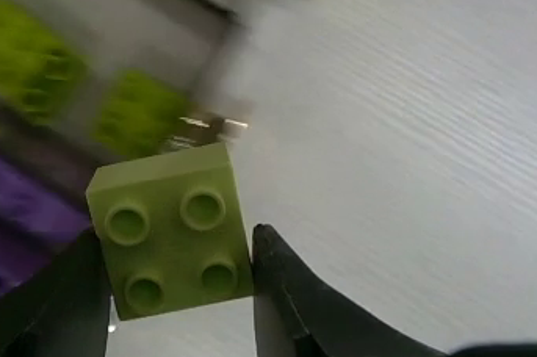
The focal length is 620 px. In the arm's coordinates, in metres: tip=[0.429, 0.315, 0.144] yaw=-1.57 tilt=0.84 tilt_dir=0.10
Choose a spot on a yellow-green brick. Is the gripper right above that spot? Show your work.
Yellow-green brick: pixel (168, 230)
Going straight down, the gripper lands at: (183, 239)
Gap right in the image ~ 0.000 m
Gap up in the image ~ 0.005 m
Image right, in the arm's axes = (cos(yaw), sin(yaw)) = (cos(-1.57), sin(-1.57)) = (0.001, -1.000)
Image up, in the arm's axes = (-sin(yaw), cos(yaw)) = (1.000, 0.001)
Move = gap right * image right + gap up * image up = 0.000 * (0.001, -1.000) + 0.005 * (1.000, 0.001) = (0.005, 0.000) m
Target = tip + move = (0.429, 0.315) + (0.005, 0.000) = (0.434, 0.315) m
Length of the move = sqrt(0.005**2 + 0.000**2) = 0.005 m
Lined up (within 0.02 m)? 0.005 < 0.02, so yes
